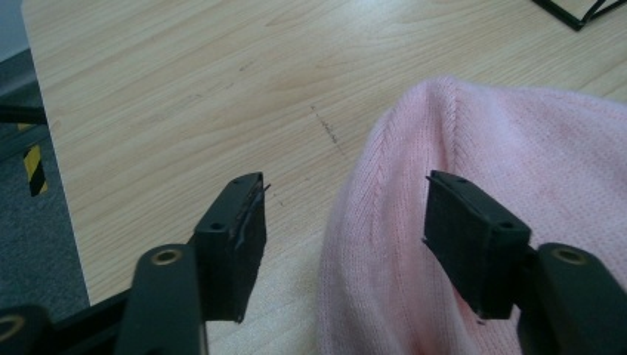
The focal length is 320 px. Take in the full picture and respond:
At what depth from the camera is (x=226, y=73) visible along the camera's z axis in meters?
0.212

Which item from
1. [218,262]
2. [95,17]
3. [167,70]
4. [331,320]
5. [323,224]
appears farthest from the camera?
[95,17]

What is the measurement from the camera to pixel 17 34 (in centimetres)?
102.8

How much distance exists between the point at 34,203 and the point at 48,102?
938 mm

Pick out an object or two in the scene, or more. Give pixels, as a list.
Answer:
- pink hat (518, 148)

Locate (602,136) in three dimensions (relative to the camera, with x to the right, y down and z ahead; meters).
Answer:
(0.145, -0.021, 0.160)

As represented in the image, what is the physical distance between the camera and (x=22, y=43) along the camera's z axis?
1.053 metres

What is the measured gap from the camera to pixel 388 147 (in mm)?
168

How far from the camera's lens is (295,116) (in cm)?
19.0

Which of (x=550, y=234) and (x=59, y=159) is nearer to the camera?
(x=550, y=234)

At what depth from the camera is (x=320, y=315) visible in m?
0.142

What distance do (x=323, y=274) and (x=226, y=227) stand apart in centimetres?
8.8

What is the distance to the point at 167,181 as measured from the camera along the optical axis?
0.183 meters

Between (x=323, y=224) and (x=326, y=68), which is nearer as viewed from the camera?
(x=323, y=224)

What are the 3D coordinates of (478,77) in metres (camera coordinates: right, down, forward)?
(0.095, -0.058, 0.185)

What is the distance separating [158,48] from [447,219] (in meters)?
0.231

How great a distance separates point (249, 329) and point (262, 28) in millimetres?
191

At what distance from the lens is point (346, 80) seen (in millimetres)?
196
